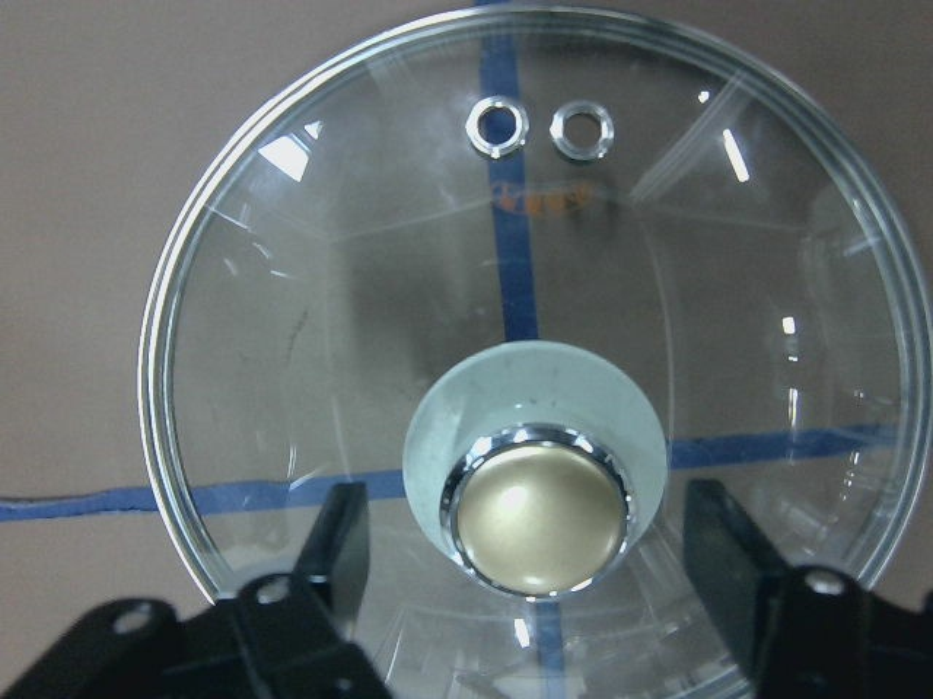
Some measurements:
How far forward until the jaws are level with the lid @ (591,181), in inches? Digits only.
2.2
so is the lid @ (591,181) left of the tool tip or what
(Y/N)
N.
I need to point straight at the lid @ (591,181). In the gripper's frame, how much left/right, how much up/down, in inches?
0.8 to the right and 3.0 up
